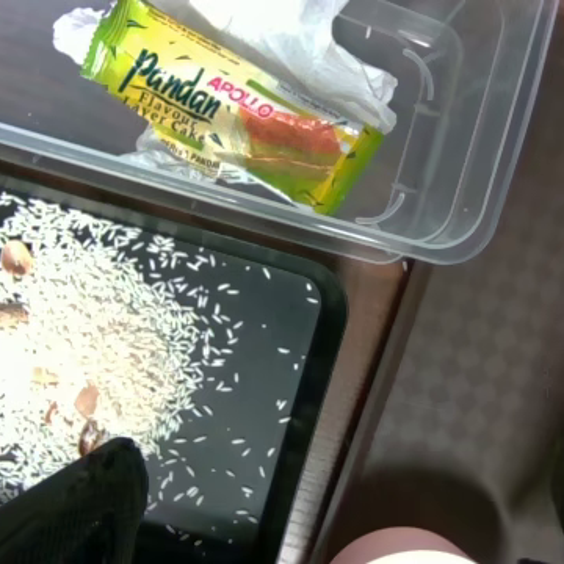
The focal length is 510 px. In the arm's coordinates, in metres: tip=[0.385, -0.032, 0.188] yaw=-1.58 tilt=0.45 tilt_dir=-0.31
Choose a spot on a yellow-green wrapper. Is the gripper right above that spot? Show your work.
Yellow-green wrapper: pixel (226, 115)
Where the gripper would land: (293, 333)
Error right in the picture: about -0.034 m
Error up in the picture: about 0.112 m
Picture right, in the arm's axes = (cos(yaw), sin(yaw)) = (cos(-1.58), sin(-1.58)) = (-0.009, -1.000)
Picture up, in the arm's axes = (-sin(yaw), cos(yaw)) = (1.000, -0.009)
Move = error right * picture right + error up * picture up = -0.034 * (-0.009, -1.000) + 0.112 * (1.000, -0.009) = (0.112, 0.033) m
Goal = tip + move = (0.385, -0.032) + (0.112, 0.033) = (0.497, 0.001) m
Distance to move = sqrt(0.112^2 + 0.033^2) = 0.117 m
Lined up (within 0.02 m)? 0.117 >= 0.02, so no
